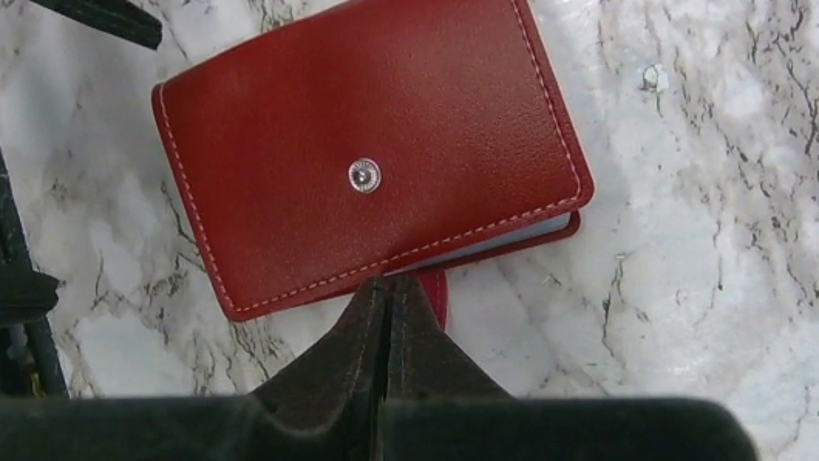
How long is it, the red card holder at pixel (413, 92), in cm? around 10.3 cm
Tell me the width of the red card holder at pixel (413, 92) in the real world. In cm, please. around 6.8 cm
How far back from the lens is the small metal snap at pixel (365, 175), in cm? around 15.2 cm
